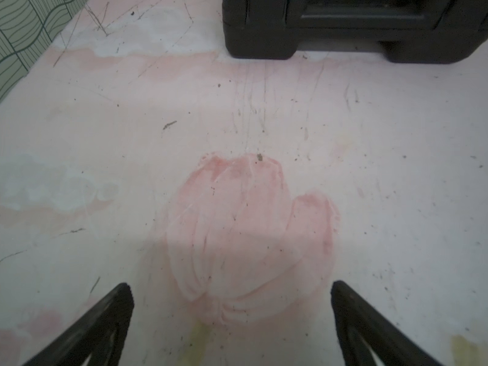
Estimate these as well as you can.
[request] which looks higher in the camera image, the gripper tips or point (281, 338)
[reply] the gripper tips
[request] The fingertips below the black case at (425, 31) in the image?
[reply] yes
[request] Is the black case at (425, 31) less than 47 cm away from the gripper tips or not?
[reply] yes
